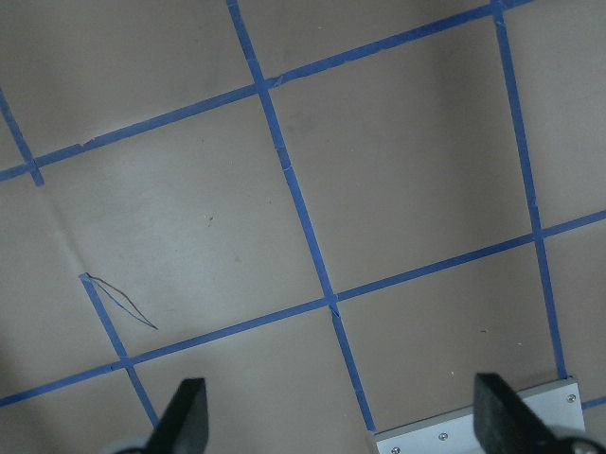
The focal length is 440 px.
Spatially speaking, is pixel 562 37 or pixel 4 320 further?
pixel 4 320

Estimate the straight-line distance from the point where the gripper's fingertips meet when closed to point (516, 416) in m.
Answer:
0.063

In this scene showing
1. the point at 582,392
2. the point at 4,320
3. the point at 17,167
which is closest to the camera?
the point at 17,167

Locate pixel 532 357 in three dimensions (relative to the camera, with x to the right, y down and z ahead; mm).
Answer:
(271, 155, 523)

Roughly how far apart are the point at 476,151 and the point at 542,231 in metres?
0.119

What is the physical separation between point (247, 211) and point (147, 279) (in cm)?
13.5

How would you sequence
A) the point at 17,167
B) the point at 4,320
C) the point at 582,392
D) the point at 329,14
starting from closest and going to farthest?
the point at 329,14 < the point at 17,167 < the point at 4,320 < the point at 582,392

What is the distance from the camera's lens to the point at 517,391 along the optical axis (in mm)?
535

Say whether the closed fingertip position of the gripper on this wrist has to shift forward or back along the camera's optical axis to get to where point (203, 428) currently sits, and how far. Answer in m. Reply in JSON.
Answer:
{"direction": "back", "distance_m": 0.021}

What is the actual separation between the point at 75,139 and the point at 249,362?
305 mm

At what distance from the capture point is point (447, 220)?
18.70 inches

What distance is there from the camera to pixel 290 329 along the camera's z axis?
50.3cm

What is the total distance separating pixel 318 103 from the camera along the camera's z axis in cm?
43.8

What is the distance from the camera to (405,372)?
0.523 metres

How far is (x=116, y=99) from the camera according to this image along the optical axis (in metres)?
0.430

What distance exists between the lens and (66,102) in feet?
1.409

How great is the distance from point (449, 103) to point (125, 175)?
33.6cm

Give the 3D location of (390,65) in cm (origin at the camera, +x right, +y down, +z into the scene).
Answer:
(8.4, -15.8, 43.1)

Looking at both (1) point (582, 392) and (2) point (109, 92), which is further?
(1) point (582, 392)

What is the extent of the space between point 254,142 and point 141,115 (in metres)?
0.113

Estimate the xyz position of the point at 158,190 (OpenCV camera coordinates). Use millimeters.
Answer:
(-151, -38, 455)

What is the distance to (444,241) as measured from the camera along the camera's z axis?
481mm

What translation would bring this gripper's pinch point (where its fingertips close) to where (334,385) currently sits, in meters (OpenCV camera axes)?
(0.024, 0.131, 0.364)

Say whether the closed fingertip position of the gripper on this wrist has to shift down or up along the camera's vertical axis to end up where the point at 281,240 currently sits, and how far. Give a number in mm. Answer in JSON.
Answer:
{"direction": "up", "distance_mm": 43}

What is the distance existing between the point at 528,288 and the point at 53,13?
0.565m

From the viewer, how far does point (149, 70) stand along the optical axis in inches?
16.70
